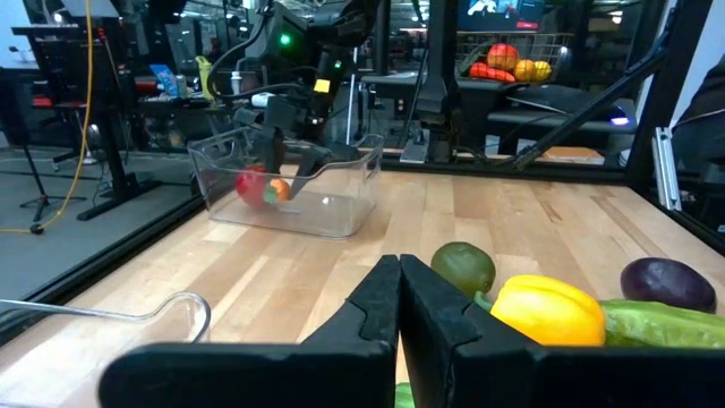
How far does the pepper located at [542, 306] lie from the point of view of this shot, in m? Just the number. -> 0.260
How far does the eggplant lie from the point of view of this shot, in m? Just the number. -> 0.326
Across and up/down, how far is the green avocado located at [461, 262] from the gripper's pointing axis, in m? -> right: 0.084 and down: 0.119
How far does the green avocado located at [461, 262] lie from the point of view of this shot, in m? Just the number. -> 0.364
